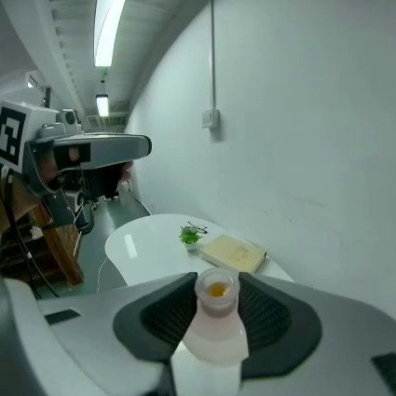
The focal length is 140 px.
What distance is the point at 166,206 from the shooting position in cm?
153.3

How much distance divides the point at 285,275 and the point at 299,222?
0.19 metres

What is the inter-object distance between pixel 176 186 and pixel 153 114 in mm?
849

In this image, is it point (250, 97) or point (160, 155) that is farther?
point (160, 155)

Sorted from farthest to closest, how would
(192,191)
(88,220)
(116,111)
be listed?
1. (116,111)
2. (88,220)
3. (192,191)

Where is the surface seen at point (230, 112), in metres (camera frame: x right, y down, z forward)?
(0.131, -0.369, 0.538)

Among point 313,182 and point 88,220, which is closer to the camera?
point 313,182

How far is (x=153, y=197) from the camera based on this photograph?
1944mm

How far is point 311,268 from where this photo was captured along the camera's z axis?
36.2 cm

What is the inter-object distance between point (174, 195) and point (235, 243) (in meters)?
0.84

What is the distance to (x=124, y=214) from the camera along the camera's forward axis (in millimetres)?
2833

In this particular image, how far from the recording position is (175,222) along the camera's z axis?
2.787ft

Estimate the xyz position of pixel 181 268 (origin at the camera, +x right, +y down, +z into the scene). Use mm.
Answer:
(-67, 263, 492)

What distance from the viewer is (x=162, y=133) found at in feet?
3.97

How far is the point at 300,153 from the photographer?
1.139 feet

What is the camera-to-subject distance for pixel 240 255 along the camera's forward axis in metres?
0.46

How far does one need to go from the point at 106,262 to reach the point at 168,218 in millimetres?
1373

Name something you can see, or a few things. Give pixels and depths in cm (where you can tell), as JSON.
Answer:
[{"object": "plain white wall", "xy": [355, 102]}, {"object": "thin white conduit", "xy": [213, 45]}, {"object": "small white wall box", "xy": [211, 119], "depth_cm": 59.3}, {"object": "long fluorescent tube lamp", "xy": [113, 14]}, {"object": "small container", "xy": [218, 324]}]
